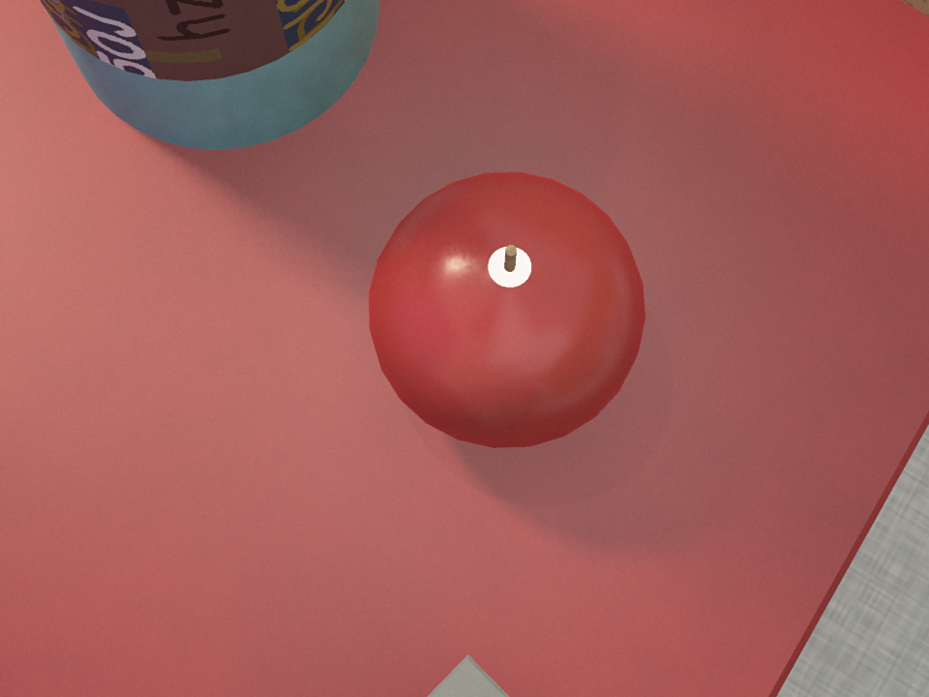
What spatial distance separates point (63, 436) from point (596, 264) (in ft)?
0.482

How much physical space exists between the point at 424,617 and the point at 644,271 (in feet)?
0.353

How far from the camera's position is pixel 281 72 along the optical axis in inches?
13.76

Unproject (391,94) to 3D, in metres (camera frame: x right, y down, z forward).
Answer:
(-0.020, -0.071, 0.385)

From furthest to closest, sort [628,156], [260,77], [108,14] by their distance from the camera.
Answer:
1. [628,156]
2. [260,77]
3. [108,14]

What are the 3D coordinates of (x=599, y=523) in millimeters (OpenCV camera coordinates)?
(34, 44, 350)

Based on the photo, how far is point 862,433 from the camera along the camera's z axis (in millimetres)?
356

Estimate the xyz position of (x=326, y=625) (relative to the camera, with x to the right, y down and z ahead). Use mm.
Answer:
(-34, 69, 343)

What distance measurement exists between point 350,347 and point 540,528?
2.70 inches

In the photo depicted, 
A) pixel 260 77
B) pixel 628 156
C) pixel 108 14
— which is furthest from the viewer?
pixel 628 156

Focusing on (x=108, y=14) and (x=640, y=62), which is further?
(x=640, y=62)

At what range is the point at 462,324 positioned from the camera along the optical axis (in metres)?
0.304

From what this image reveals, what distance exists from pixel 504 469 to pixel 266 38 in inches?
4.81

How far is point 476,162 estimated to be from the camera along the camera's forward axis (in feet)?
1.243

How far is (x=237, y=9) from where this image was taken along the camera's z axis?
0.316 m

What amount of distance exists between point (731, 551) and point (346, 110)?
0.157 metres

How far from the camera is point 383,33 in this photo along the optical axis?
390mm

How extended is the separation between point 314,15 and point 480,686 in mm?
167

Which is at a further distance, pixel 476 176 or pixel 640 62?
pixel 640 62

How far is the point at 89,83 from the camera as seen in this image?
1.241 feet

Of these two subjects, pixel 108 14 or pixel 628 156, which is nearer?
pixel 108 14

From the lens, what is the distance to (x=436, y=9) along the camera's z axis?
1.287 ft

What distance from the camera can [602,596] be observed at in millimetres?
345
